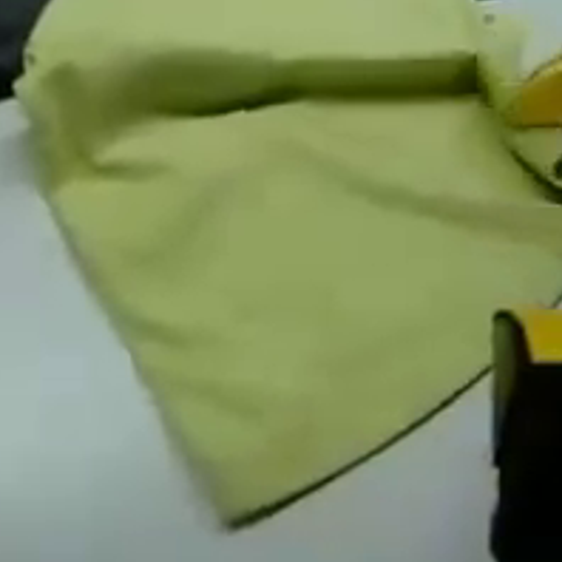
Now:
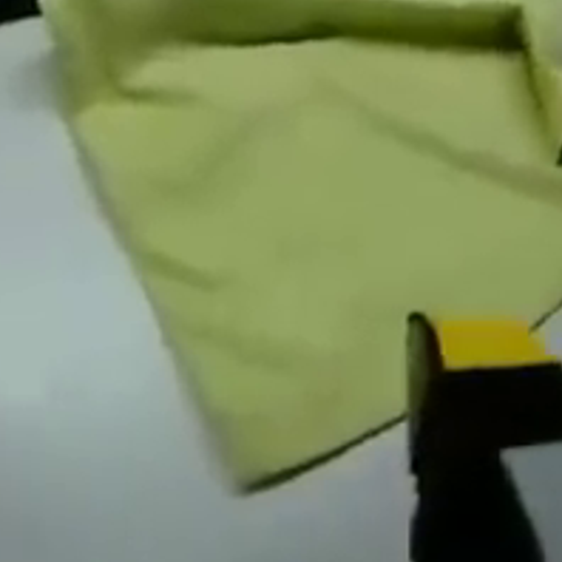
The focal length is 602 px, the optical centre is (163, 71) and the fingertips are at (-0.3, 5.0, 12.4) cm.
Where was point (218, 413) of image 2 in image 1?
[202, 458]
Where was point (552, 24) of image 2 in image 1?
[506, 66]
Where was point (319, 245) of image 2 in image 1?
[289, 299]
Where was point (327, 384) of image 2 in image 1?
[303, 425]
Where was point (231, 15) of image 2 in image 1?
[196, 85]
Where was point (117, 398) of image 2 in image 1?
[104, 451]
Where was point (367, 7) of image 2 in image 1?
[327, 67]
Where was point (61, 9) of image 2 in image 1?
[34, 92]
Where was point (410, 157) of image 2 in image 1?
[376, 210]
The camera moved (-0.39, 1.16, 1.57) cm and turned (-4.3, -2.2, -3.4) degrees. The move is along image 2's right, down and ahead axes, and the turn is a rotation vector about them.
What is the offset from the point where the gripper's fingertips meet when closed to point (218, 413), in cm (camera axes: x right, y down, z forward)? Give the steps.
Match in image 1: (202, 458)
Lens distortion: too large to triangulate
Estimated depth: about 14.3 cm
Right of the camera: about 1.5 cm
Down from the camera: about 9.2 cm
From the fingertips = (right, down, depth) - fingertips = (1.5, 9.2, 14.3) - (-0.3, 5.0, 12.4) = (1.8, 4.2, 1.9) cm
Is that point where the fingertips would close? no
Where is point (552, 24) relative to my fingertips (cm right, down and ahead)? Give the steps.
Match in image 1: (506, 66)
Lens distortion: too large to triangulate
Estimated depth: about 27.3 cm
Right of the camera: about 20.9 cm
Down from the camera: about -2.5 cm
From the fingertips = (right, down, depth) - fingertips = (20.9, -2.5, 27.3) - (-0.3, 5.0, 12.4) = (21.2, -7.5, 14.9) cm
Is that point where the fingertips would close? no
